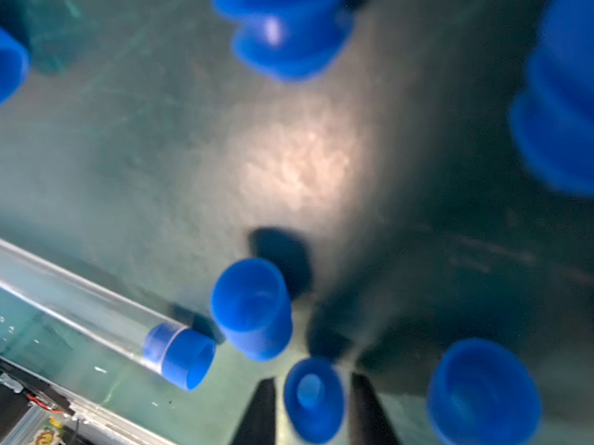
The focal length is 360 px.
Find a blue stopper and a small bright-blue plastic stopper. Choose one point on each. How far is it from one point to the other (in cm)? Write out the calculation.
Blue stopper: at (249, 293), depth ~ 7.0 cm
Small bright-blue plastic stopper: at (313, 391), depth ~ 8.6 cm
Difference in the image plane ~ 2.9 cm
Depth difference = 8.6 - 7.0 = 1.6 cm
Total distance = sqrt(difference in the image plane**2 + depth difference**2) = sqrt(2.9**2 + 1.6**2) = 3.3 cm
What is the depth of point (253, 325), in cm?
6.9
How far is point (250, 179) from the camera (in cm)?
6.6
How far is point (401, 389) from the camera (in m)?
0.090
